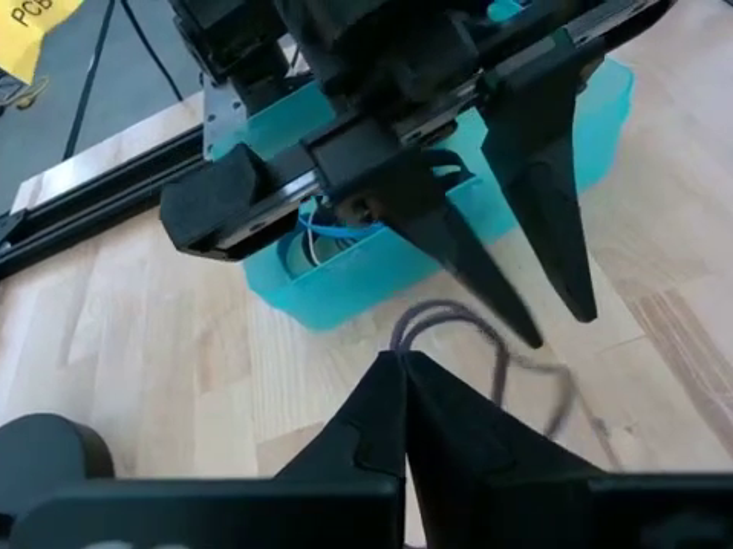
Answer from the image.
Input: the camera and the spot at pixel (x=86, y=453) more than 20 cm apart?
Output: yep
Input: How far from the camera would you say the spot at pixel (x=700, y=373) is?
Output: 24.7 cm
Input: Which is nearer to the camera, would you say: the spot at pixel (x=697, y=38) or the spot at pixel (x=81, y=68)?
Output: the spot at pixel (x=697, y=38)
